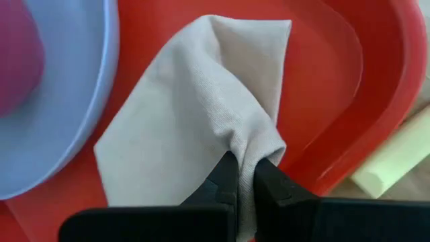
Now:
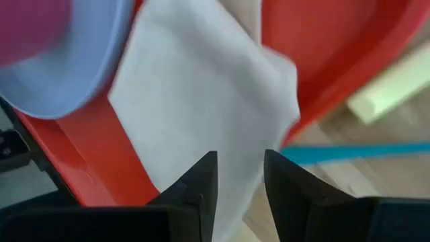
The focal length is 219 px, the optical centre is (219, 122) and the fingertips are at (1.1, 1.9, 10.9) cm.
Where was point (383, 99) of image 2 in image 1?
[387, 173]
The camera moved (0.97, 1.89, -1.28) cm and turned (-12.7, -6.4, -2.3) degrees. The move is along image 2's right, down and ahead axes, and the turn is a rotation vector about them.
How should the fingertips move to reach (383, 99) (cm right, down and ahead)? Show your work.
Match in image 1: (387, 173)
Lens distortion: small
With the camera's turn undone = (387, 173) rotated by (12.7, 6.4, 2.3) degrees = (422, 134)
Disparity in x = 422 − 383 = 39 px
Pixels from centre = 422 − 219 = 203 px
Depth = (focal length × move right − pixels from centre × move ahead) / disparity = (219 × 0.97 − 203 × (-1.28)) / 39 = (212.43 − (-259.84)) / 39 = 472.27 / 39 = 12.1 cm
Right of the camera = (x − centre x) × depth / focal length = (383 − 219) × 12.1 / 219 = 9.1 cm
Down from the camera = (y − centre y) × depth / focal length = (99 − 122) × 12.1 / 219 = -1.3 cm
From the fingertips = (right, down, depth) − fingertips = (9.1, -1.3, 12.1) − (1.1, 1.9, 10.9) = (8.0, -3.2, 1.2) cm
If I closed now, would that point be between the fingertips? no
